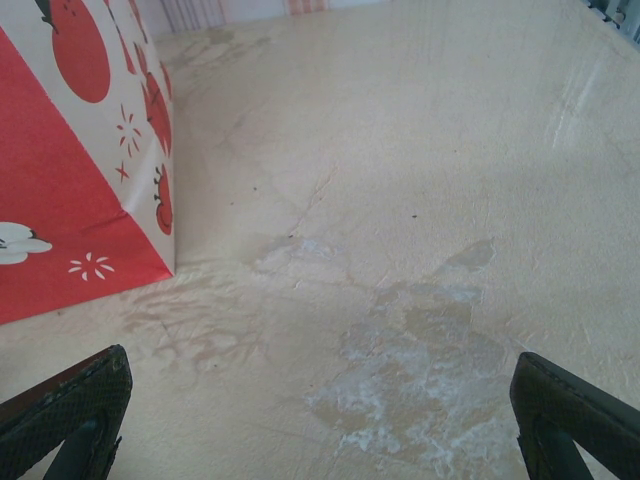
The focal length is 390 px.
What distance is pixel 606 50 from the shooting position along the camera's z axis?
29.0cm

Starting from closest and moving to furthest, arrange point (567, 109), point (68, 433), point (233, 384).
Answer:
point (68, 433) < point (233, 384) < point (567, 109)

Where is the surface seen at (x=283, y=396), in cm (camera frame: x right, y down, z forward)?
(-1.4, 6.5, 16.1)

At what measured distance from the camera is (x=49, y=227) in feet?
0.56

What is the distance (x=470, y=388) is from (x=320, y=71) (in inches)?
10.41

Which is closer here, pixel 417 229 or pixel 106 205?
pixel 106 205

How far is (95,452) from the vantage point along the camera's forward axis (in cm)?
8.1

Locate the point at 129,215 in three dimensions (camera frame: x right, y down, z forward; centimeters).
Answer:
(-8.3, -1.0, 17.4)

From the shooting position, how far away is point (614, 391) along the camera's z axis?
14.7 cm

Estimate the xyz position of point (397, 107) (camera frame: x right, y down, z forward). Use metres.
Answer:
(0.056, -0.092, 0.278)

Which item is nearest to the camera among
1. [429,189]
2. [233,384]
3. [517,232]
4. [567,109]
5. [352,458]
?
[352,458]

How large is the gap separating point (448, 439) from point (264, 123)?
0.749 ft

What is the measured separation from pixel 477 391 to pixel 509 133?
16.6 cm

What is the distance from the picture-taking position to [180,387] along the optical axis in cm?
16.9

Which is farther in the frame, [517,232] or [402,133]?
[402,133]

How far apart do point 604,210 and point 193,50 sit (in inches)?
14.24

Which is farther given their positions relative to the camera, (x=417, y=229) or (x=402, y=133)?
(x=402, y=133)

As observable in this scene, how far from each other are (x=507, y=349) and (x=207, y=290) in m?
0.14

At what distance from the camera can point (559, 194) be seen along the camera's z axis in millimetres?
210

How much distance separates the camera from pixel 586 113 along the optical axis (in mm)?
248

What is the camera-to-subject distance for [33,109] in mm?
135

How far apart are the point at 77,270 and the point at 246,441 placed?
4.52 inches

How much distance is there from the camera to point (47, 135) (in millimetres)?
143
